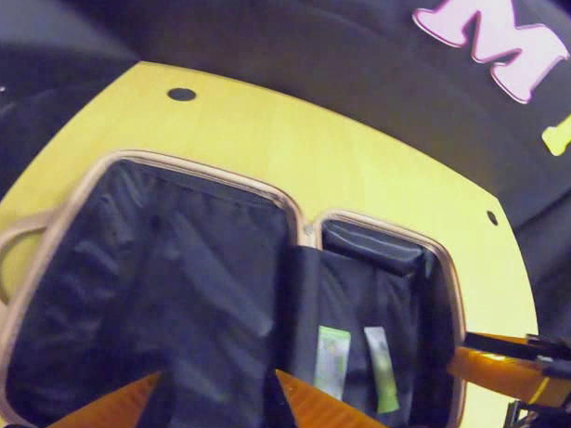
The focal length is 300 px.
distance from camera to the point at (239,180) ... 30.9 centimeters.
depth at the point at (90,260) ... 21.3 centimeters.
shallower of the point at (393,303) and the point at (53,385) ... The point at (53,385).
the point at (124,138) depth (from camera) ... 38.9 centimeters.
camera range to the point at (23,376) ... 12.2 centimeters.
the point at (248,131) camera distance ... 50.5 centimeters.
